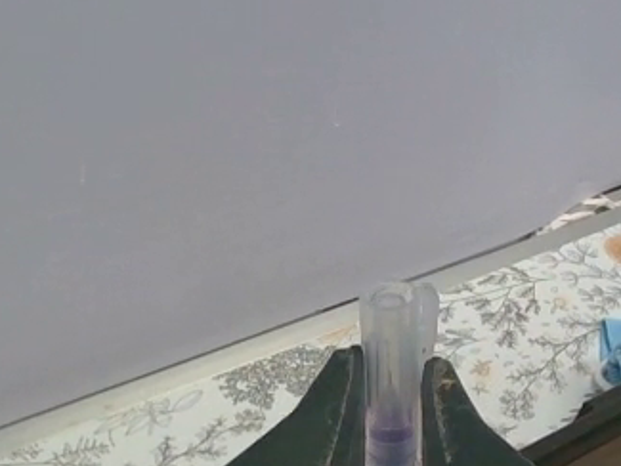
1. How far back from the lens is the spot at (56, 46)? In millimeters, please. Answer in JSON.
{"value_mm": 352}
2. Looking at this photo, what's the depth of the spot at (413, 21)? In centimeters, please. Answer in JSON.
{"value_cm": 44.4}
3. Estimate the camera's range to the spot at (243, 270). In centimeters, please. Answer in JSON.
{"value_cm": 49.0}
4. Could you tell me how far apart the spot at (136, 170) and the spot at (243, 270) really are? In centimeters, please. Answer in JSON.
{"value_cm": 10.9}
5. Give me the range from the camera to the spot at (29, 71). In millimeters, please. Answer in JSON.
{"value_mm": 352}
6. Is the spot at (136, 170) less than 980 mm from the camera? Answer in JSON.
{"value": true}
